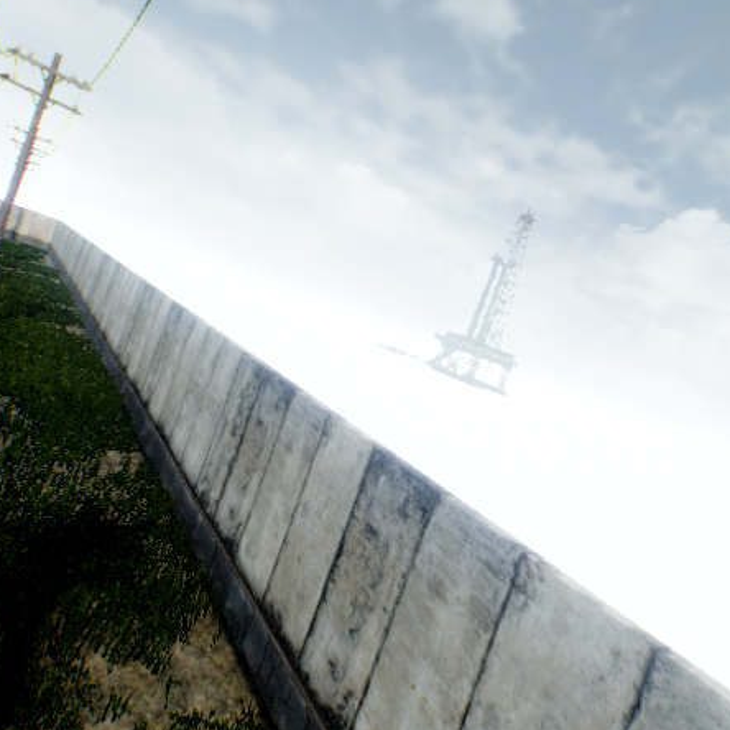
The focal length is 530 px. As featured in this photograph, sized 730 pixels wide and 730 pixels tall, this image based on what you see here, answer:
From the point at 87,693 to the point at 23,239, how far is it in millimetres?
65950

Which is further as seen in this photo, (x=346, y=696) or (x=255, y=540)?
(x=255, y=540)

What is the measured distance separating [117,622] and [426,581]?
4.76m

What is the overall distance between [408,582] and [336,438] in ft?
7.55

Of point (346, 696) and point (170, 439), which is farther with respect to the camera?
point (170, 439)

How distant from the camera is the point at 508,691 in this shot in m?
4.41

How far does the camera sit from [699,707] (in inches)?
130

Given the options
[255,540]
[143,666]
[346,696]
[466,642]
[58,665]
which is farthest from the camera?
[255,540]

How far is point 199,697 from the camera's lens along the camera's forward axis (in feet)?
23.3

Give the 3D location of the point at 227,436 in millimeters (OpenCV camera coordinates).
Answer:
(-2526, 1304, 10226)

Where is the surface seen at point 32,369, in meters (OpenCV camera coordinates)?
(-10.11, 0.05, 17.14)

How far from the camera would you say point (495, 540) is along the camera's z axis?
4847 mm

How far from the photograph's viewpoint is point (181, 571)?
904 cm

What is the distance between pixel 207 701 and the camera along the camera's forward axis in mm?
7102

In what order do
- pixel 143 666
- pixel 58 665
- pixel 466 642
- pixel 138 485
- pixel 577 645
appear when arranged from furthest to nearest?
pixel 138 485 → pixel 143 666 → pixel 58 665 → pixel 466 642 → pixel 577 645

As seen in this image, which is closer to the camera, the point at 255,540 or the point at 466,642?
the point at 466,642

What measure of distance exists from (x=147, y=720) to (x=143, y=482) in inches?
273

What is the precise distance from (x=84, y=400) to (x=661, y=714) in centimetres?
1604

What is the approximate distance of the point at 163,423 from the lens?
1348cm

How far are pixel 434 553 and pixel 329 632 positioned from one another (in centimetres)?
199

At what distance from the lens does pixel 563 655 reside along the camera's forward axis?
4.10 m

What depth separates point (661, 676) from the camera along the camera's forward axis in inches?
138

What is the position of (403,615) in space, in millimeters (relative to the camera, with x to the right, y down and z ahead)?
(428, 2578, 5564)
